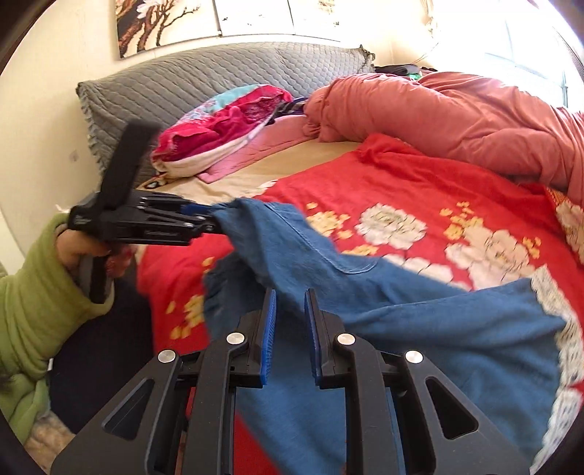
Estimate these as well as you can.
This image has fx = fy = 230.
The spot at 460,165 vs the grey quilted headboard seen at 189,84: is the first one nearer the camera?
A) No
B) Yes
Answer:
B
